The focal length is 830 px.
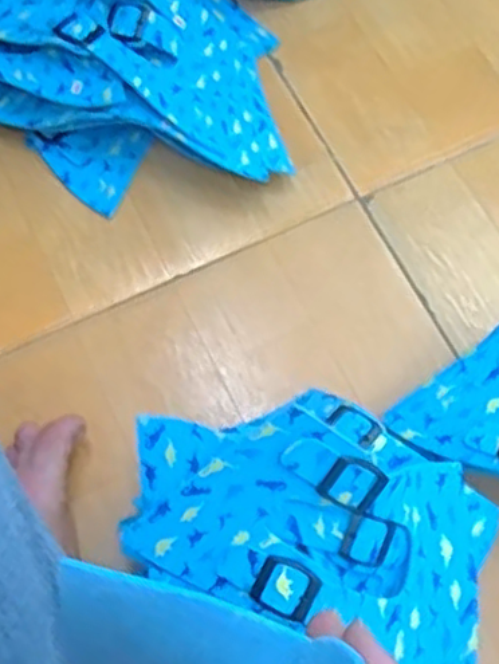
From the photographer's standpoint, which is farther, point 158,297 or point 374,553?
point 158,297

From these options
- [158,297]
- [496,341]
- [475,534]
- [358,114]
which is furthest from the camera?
[358,114]

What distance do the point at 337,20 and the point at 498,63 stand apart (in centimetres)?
14.2

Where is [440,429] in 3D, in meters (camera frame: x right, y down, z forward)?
(0.125, 0.064, 0.545)

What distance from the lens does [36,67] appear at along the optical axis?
634 millimetres

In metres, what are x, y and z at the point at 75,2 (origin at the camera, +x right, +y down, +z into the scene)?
(-0.133, -0.253, 0.638)

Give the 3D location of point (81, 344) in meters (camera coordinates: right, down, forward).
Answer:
(-0.123, 0.009, 0.605)

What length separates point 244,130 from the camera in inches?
25.15

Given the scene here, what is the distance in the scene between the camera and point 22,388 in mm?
590

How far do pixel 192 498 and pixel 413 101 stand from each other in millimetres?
405

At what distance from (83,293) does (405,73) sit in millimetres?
328

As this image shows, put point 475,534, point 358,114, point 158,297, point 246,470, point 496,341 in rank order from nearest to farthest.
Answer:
1. point 246,470
2. point 475,534
3. point 496,341
4. point 158,297
5. point 358,114

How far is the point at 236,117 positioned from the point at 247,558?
34.8 centimetres

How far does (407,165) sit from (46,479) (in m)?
0.366

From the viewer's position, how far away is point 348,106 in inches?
27.08

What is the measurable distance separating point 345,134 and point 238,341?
0.197m

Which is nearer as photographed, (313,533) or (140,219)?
(313,533)

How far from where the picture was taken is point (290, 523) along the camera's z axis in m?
0.455

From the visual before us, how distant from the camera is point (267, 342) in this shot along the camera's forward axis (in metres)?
0.612

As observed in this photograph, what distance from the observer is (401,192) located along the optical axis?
0.650m

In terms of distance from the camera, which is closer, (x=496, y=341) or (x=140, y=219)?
(x=496, y=341)

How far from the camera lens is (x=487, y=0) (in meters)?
0.735

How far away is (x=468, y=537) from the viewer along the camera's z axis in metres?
0.494
